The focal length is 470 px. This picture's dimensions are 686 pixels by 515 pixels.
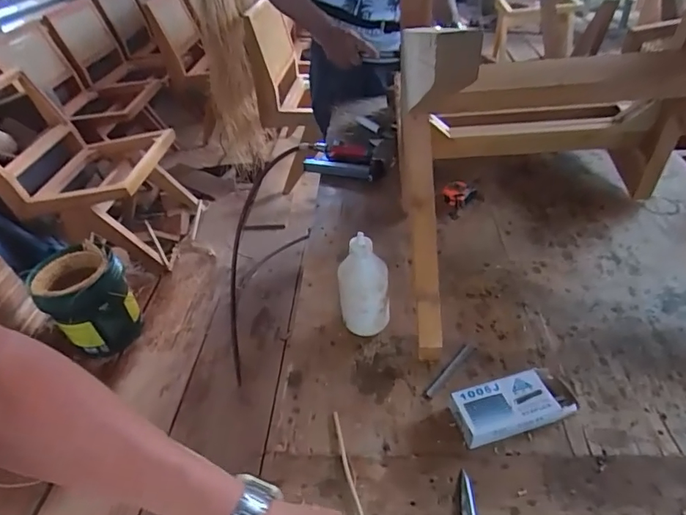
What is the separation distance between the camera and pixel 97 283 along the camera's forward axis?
1602 mm

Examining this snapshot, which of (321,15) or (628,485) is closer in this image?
(628,485)

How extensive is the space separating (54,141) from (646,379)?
2.352 metres

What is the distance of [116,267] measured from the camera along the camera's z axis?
5.598 ft

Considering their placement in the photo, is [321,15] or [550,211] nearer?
[550,211]

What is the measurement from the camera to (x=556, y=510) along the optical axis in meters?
0.520

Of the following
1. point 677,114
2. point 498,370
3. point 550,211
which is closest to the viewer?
point 498,370

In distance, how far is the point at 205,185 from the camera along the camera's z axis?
2.794 metres

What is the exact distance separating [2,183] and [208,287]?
0.952m

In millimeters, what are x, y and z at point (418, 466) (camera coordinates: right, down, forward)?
(92, 254, 567)

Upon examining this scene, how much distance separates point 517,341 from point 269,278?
1.438 m

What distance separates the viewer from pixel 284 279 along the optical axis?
2028mm

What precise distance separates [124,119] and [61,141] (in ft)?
1.666

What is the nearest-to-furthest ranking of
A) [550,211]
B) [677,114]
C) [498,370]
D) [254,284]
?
[498,370] → [677,114] → [550,211] → [254,284]

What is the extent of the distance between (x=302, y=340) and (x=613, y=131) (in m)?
0.694

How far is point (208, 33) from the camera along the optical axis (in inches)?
86.52

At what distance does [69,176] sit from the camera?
2.137 m

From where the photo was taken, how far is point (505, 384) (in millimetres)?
611

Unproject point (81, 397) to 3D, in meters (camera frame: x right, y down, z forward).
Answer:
(-0.188, 0.100, 0.335)

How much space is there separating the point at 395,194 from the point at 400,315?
36.4cm

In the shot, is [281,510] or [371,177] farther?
[371,177]

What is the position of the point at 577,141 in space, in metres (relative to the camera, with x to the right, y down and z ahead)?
(0.456, -0.225, 0.908)

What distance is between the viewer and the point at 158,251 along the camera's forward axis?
218.5 cm
